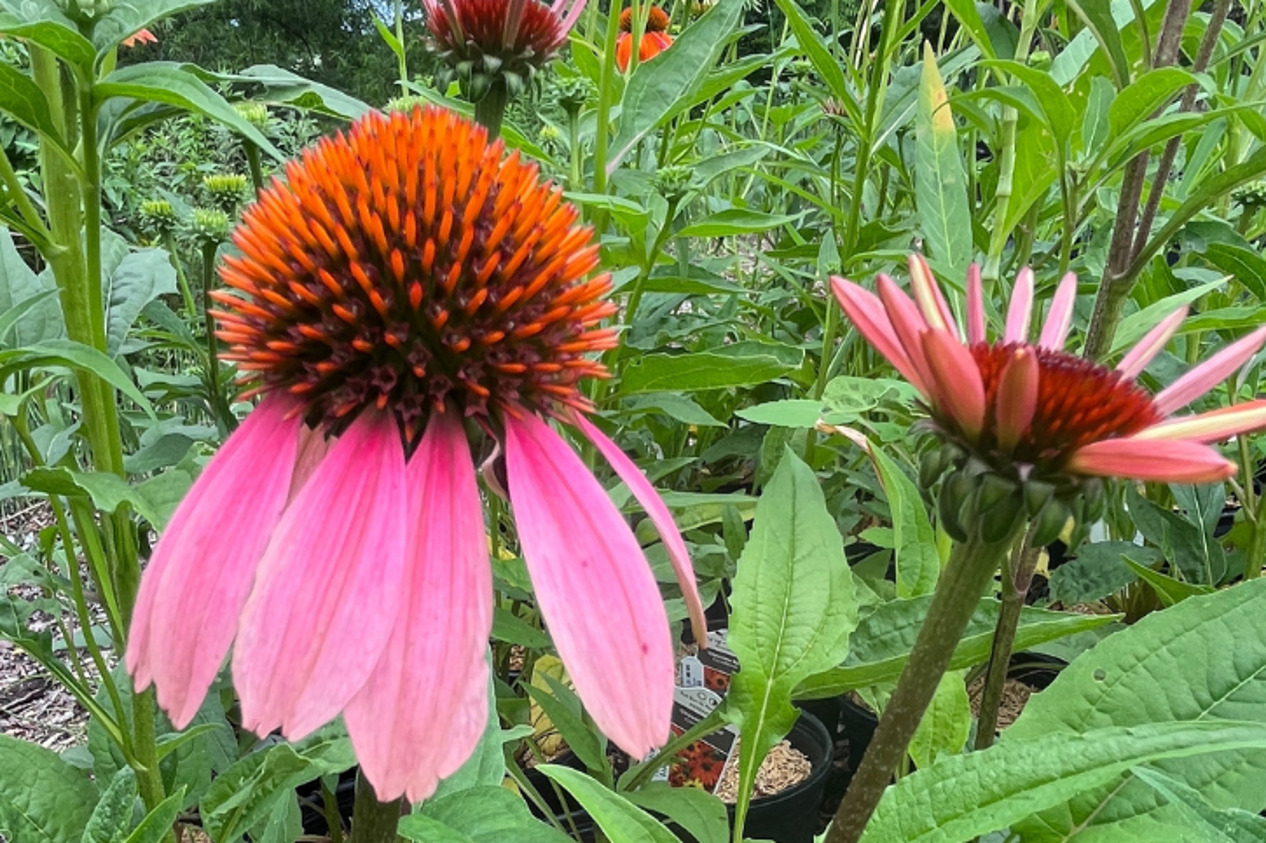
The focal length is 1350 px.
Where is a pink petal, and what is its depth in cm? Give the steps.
Location: (430, 634)
Endpoints: (412, 803), (456, 423)
Size in pixels = √((456 - 412)² + (803 - 423)²) = 383 px
Actual size ≈ 5.2 cm
Depth = focal length · actual size / size in pixels = 1350 · 5.2 / 383 = 18.3 cm
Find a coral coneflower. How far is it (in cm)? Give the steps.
Location: (390, 452)
Endpoints: (383, 798), (428, 107)
Size in pixels = √((428 - 383)² + (798 - 107)²) = 692 px
Actual size ≈ 10.4 cm
Depth = focal length · actual size / size in pixels = 1350 · 10.4 / 692 = 20.3 cm
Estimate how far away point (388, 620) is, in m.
0.185
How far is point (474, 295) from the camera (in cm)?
20.4
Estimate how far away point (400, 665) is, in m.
0.182
